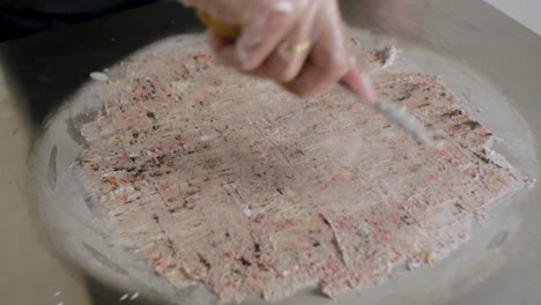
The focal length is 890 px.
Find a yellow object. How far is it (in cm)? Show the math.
Pixel: (219, 25)
Endpoints: (197, 12), (237, 36)
Apparent span = √((237 − 197)² + (36 − 12)²) = 47 px
Physical span ≈ 3.0 cm
Depth = focal length × physical span ÷ apparent span = 890 × 3.0 ÷ 47 = 56.8 cm
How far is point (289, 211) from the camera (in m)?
0.65
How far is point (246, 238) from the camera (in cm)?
63.1
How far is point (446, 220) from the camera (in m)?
0.66
